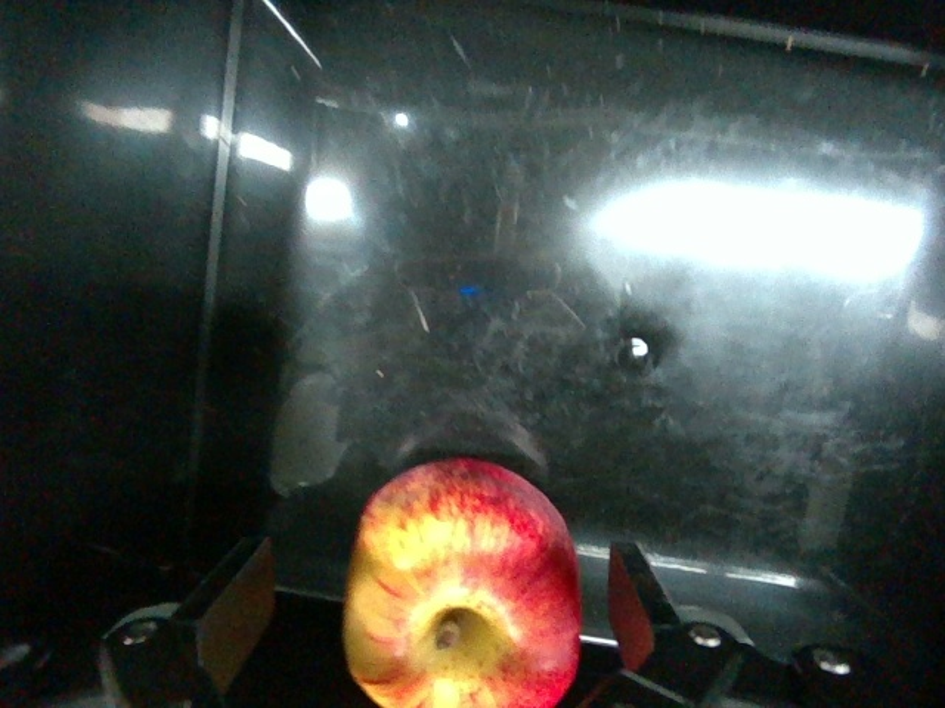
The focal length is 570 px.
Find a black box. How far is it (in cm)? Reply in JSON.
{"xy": [665, 369], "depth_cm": 19.9}
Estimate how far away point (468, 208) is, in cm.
19.5
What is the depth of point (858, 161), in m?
0.186
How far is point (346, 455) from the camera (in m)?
0.208
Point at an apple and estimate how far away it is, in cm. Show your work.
Location: (462, 590)
Edges: (347, 582), (579, 582)
Apparent size = 579 − 347 = 232 px
Real size ≈ 6.3 cm
Distance from the camera = focal length × real size / apparent size = 570 × 6.3 / 232 = 15.5 cm
